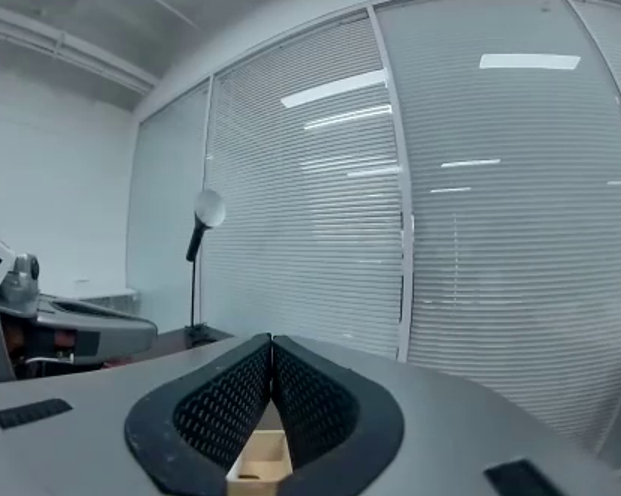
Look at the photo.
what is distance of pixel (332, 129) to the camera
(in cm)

88.6

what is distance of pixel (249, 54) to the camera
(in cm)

102.9

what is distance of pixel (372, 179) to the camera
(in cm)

83.3

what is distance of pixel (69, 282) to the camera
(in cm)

121.5

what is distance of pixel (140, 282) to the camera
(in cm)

149.8

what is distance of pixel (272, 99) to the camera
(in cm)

99.9

